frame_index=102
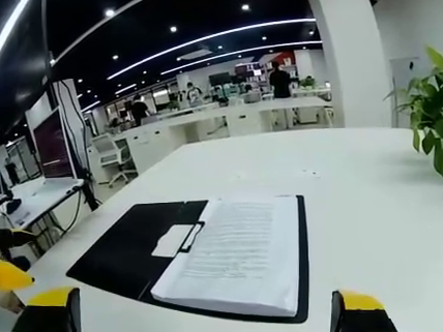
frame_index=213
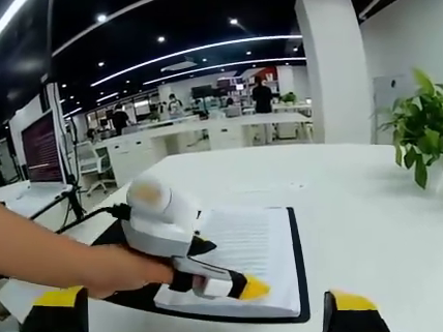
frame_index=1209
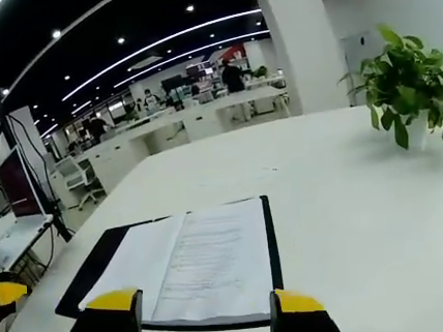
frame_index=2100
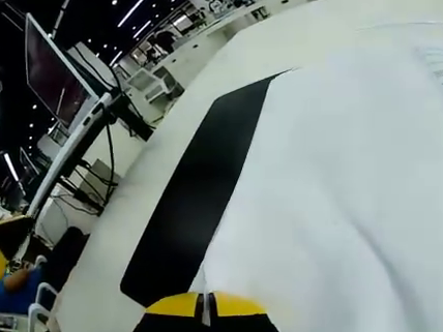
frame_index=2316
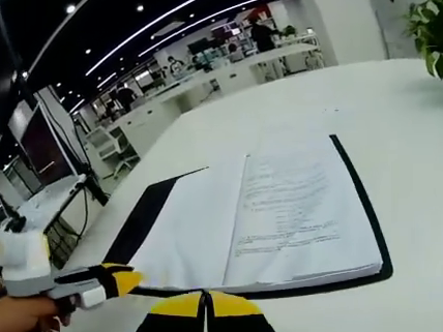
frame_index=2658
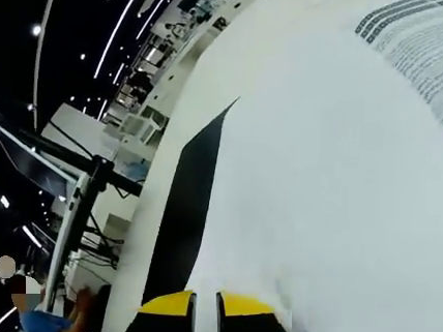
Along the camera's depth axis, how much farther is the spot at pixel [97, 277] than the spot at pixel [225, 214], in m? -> 1.11 metres
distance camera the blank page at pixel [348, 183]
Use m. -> 0.10 metres
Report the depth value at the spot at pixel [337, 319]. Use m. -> 0.06 metres
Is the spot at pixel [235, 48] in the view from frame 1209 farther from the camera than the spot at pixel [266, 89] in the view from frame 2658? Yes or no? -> Yes
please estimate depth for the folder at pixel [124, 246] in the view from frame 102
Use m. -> 0.43 metres
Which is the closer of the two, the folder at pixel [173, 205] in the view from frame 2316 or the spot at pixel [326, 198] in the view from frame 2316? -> The spot at pixel [326, 198] in the view from frame 2316
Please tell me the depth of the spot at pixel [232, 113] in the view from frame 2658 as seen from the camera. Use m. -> 0.27 metres
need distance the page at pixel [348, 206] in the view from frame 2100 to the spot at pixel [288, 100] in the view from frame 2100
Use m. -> 0.15 metres
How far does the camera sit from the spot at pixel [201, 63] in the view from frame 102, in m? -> 6.18 metres
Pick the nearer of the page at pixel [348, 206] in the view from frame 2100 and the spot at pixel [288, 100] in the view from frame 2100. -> The page at pixel [348, 206] in the view from frame 2100
